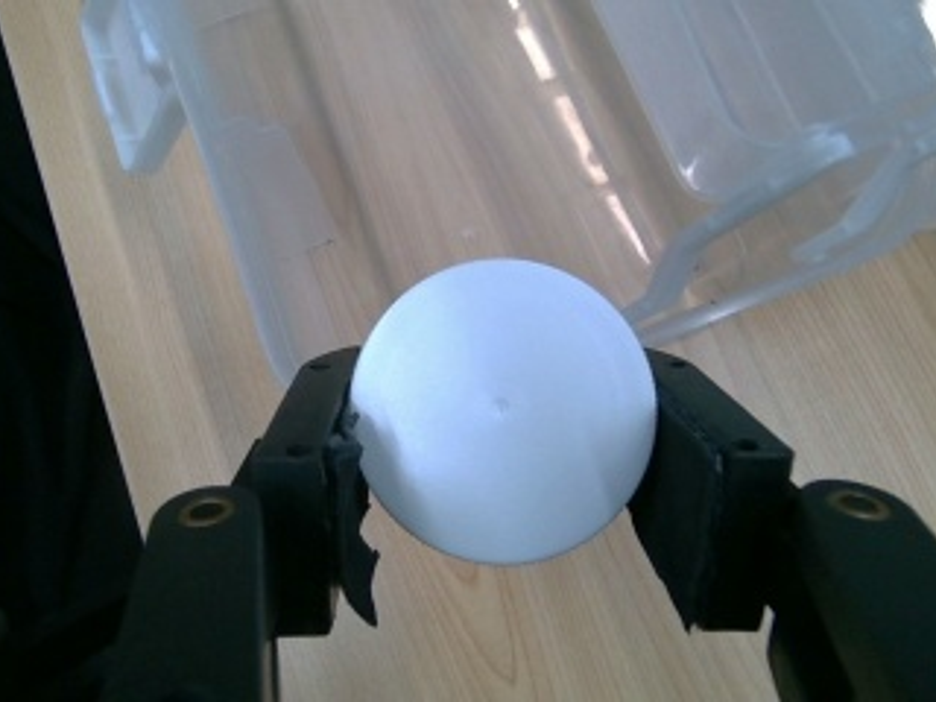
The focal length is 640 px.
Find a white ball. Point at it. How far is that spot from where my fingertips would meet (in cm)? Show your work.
Where the fingertips would meet: pixel (487, 388), depth: about 11.2 cm
White ball: pixel (504, 405), depth: about 7.2 cm
Ahead = object depth - fingertip depth = 7.2 - 11.2 = -4.0 cm
Right of the fingertips: about -0.1 cm
Down from the fingertips: about 0.0 cm
Distance = sqrt(ahead^2 + right^2 + down^2) = sqrt((-4.0)^2 + (-0.1)^2 + 0.0^2) = 4.0 cm
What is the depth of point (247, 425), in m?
0.26
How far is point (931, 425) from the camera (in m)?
0.26
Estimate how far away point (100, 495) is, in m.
0.32
